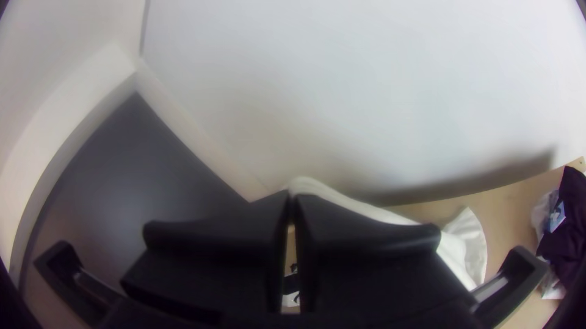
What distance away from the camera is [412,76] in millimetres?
429

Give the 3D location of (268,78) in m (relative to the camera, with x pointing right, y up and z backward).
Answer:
(-0.080, 0.201, -0.661)

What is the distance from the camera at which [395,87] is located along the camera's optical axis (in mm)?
473

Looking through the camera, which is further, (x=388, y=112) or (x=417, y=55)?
(x=388, y=112)

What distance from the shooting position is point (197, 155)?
65.19 inches

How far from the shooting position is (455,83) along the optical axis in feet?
1.236

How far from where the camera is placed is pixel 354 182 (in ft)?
2.716

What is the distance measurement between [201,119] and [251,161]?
375 mm

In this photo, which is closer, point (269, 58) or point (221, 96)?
point (269, 58)

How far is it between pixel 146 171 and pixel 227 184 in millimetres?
733

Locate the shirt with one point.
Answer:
(365, 208)

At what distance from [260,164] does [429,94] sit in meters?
0.901

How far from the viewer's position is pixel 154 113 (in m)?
1.507

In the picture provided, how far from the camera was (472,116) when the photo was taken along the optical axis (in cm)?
39.7

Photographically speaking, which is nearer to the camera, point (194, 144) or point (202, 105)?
point (202, 105)

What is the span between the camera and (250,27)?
0.543 m

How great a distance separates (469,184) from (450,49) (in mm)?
492

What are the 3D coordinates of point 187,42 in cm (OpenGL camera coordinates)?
(-43.3, 39.8, -71.3)
